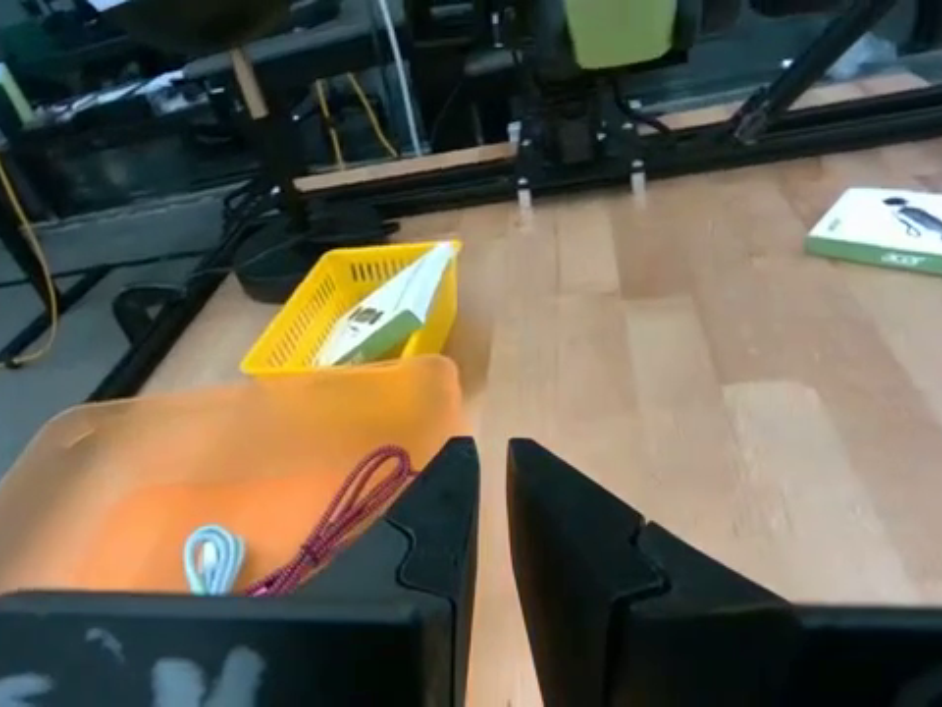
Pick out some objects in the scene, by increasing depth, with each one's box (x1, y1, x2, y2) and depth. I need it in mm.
- light blue cable: [183, 524, 245, 595]; 327 mm
- dark red cable: [245, 446, 416, 595]; 342 mm
- yellow plastic basket: [241, 242, 457, 377]; 506 mm

